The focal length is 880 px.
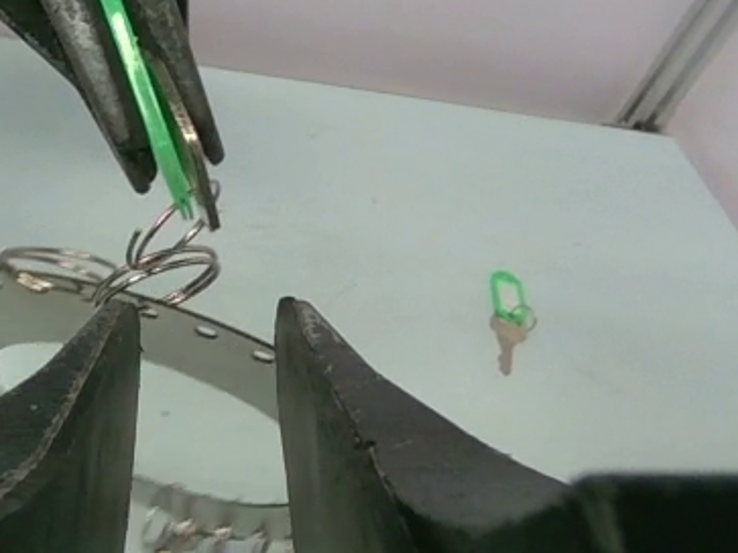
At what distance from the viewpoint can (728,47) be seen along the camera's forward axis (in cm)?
83.7

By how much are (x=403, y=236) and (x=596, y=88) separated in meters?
0.362

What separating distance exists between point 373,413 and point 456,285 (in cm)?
53.7

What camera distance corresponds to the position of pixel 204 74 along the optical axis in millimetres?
698

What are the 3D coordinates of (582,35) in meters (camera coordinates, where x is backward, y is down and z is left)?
(-0.851, -0.226, -0.195)

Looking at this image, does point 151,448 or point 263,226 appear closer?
point 151,448

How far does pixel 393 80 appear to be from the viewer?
847mm

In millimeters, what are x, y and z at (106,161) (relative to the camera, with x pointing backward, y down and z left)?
(-588, -80, 183)

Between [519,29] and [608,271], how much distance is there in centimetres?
26.2

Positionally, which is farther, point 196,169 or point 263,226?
point 263,226

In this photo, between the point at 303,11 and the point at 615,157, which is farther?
the point at 615,157

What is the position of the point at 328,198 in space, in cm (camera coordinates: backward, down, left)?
(-64.3, -5.7, 3.2)

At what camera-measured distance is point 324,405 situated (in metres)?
0.098

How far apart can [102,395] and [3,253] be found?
0.443 m

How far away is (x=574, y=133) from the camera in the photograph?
0.823 m

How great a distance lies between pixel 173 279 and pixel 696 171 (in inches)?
21.02

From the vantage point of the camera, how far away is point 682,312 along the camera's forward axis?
27.45 inches

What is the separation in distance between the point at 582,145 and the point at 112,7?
72.9 centimetres

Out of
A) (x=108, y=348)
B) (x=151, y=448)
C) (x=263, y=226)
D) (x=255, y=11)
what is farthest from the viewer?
(x=255, y=11)

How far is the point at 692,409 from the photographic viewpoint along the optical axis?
627 millimetres

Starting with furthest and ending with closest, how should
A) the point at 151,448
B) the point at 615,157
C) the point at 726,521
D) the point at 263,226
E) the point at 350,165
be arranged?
1. the point at 615,157
2. the point at 350,165
3. the point at 263,226
4. the point at 151,448
5. the point at 726,521

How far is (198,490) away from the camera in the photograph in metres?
0.450

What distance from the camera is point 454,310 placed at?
2.010ft
